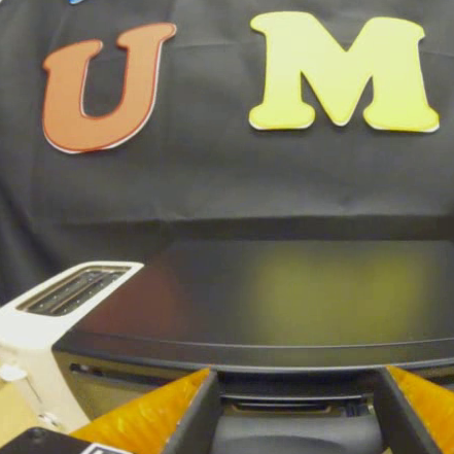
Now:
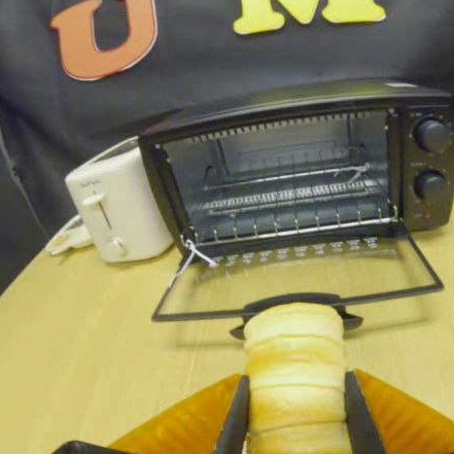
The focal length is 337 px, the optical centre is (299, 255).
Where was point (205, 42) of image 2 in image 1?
[209, 132]
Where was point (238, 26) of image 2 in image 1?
[255, 116]
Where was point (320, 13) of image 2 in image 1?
[361, 113]
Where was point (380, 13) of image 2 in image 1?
[433, 121]
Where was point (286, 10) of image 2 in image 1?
[319, 102]
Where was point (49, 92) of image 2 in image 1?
[23, 152]
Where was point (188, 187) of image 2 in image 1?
hidden
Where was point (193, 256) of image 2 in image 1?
out of view
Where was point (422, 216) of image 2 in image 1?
out of view
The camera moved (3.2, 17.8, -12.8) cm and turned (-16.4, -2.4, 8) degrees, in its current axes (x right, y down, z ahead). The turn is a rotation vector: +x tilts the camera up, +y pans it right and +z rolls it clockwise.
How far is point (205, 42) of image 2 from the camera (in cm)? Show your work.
Same point in image 1: (209, 132)
Lens distortion: too large to triangulate
Estimated depth: about 58.2 cm
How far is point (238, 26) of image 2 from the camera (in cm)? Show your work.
Same point in image 1: (255, 116)
Lens distortion: too large to triangulate
Estimated depth: about 56.8 cm
